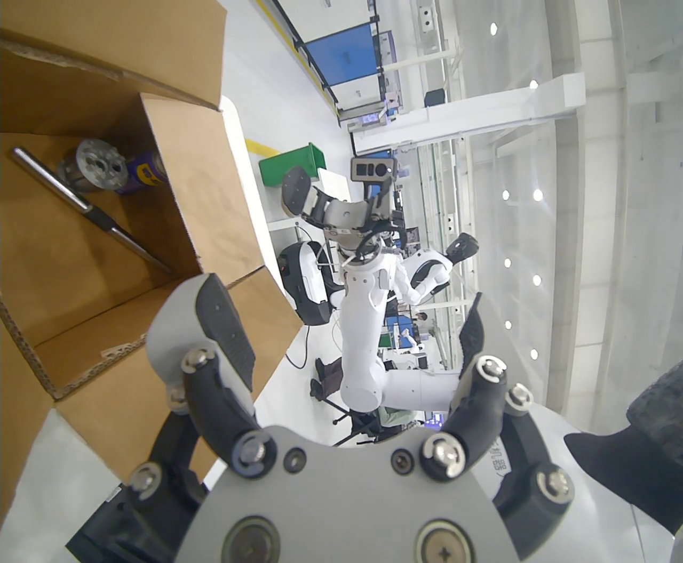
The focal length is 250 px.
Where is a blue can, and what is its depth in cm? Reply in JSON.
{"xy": [145, 169], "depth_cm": 30.3}
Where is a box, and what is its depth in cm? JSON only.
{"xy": [131, 75], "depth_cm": 21.5}
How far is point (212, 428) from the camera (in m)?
0.063
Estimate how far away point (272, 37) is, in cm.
253.1
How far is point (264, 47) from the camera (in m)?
2.367
